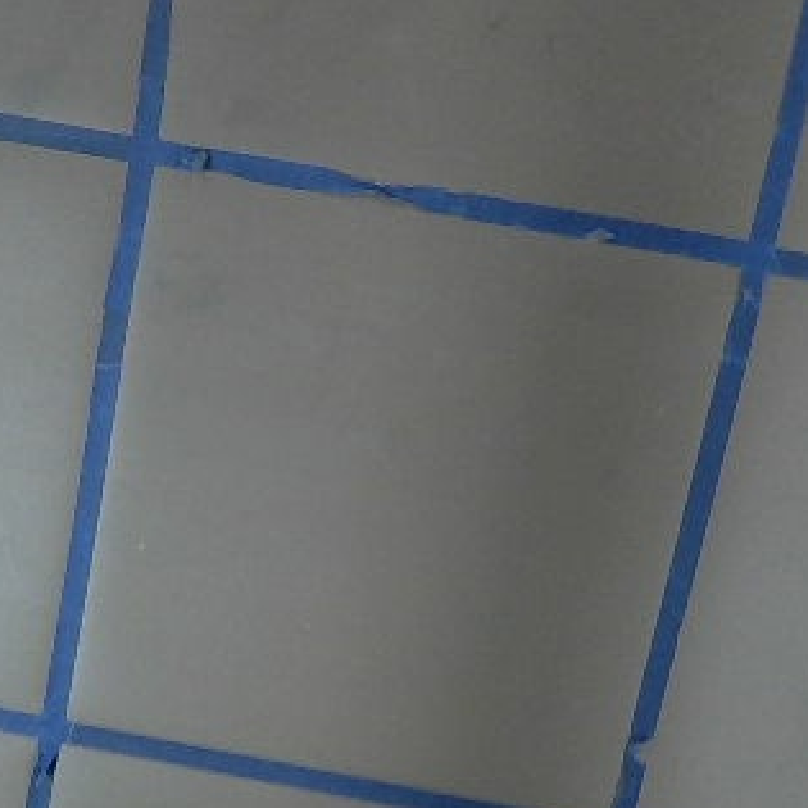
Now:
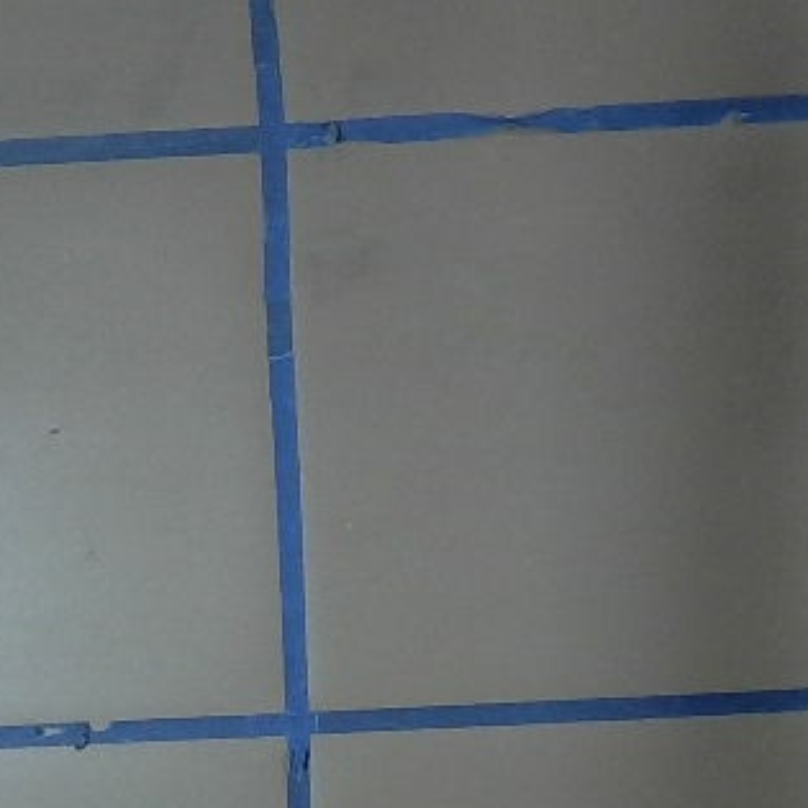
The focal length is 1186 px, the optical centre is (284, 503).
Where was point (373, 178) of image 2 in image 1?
[233, 212]
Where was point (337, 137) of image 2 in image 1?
[205, 164]
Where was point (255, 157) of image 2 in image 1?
[122, 166]
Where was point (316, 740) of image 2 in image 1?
[66, 750]
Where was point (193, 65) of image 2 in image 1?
[81, 62]
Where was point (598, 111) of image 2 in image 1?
[467, 198]
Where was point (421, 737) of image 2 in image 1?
[170, 772]
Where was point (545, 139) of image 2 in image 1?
[409, 213]
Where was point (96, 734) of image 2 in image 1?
out of view
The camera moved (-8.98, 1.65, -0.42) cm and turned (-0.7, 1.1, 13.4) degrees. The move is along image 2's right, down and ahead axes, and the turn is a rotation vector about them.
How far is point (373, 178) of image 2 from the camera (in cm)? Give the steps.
Same point in image 1: (233, 212)
Lens distortion: small
Without the rotation = (233, 212) rotated by (0.7, -1.1, -13.4) degrees = (142, 219)
Disparity in x = 142 − 373 = -231 px
Pixels from centre = 142 − 284 = -142 px
Depth = (focal length × move right − pixels from centre × move ahead) ÷ disparity = (1186 × (-8.98) − (-142) × (-0.42)) ÷ (-231) = (-10650.28 − 59.64) ÷ (-231) = -10709.92 ÷ (-231) = 46.4 cm
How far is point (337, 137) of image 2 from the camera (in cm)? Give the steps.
Same point in image 1: (205, 164)
Lens distortion: small
Without the rotation = (205, 164) rotated by (0.7, -1.1, -13.4) degrees = (103, 178)
Disparity in x = 103 − 337 = -234 px
Pixels from centre = 103 − 284 = -181 px
Depth = (focal length × move right − pixels from centre × move ahead) ÷ disparity = (1186 × (-8.98) − (-181) × (-0.42)) ÷ (-234) = (-10650.28 − 76.02) ÷ (-234) = -10726.3 ÷ (-234) = 45.8 cm
